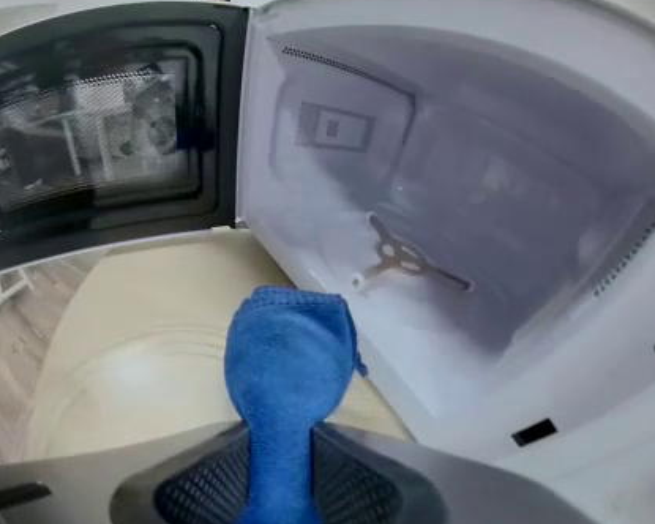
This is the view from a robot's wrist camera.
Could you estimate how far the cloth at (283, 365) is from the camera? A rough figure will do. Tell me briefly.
The cloth at (283, 365) appears at a camera distance of 10cm.
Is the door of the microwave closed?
No, it is open.
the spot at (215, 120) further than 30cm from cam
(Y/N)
N
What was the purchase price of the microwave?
The photo cannot show that.
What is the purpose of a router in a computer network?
A router forwards data between different computer networks.
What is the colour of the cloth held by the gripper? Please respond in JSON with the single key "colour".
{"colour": "blue"}
